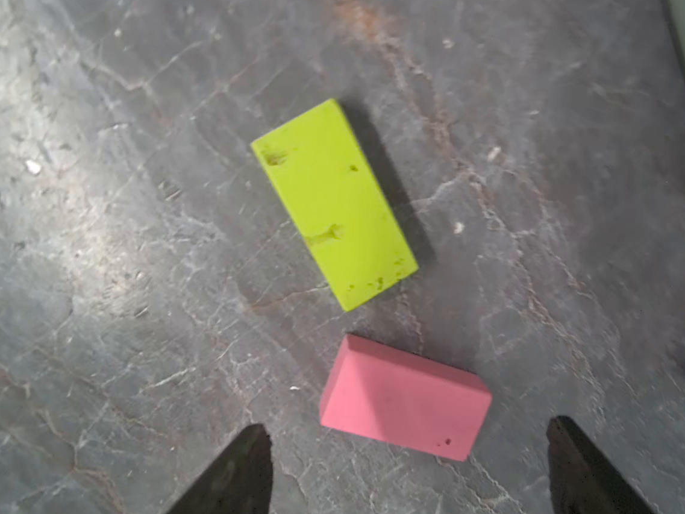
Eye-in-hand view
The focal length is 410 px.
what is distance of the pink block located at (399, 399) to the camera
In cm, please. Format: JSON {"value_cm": 14.8}
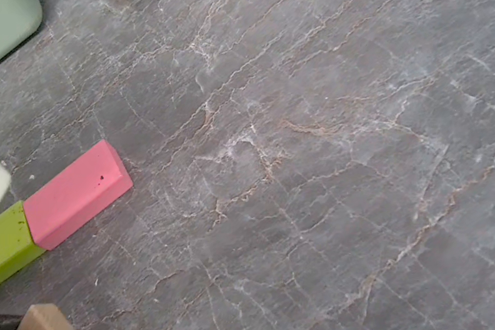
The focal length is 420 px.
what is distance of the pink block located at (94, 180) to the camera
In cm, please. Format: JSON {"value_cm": 23.1}
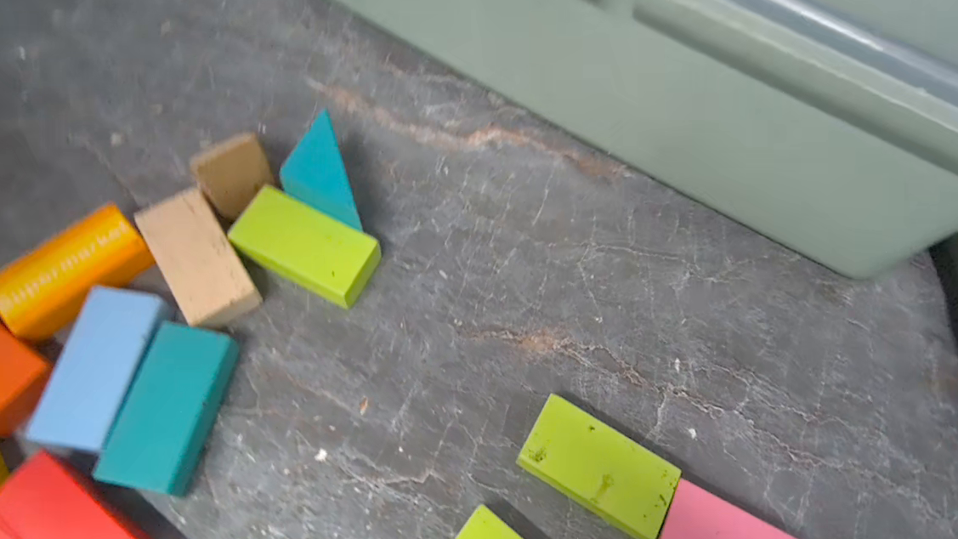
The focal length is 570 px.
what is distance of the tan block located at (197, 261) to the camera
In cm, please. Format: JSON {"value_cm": 24.8}
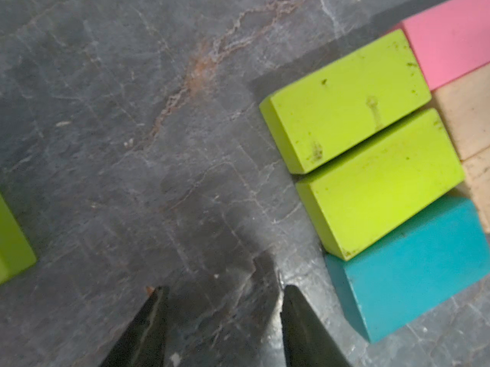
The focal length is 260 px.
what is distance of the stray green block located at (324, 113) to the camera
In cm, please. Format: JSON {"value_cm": 9.4}
